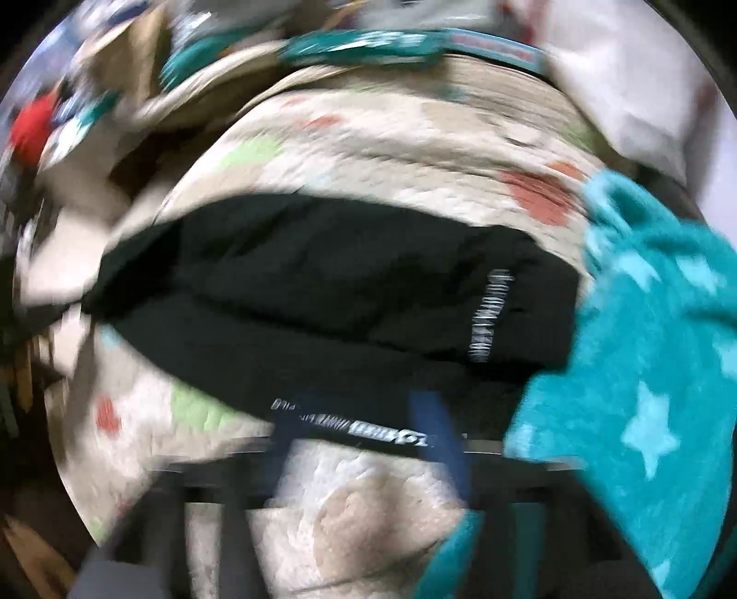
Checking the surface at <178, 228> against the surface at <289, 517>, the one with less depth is the surface at <289, 517>.
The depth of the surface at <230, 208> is 24.4 cm.
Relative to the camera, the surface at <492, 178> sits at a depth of 26.6 cm.
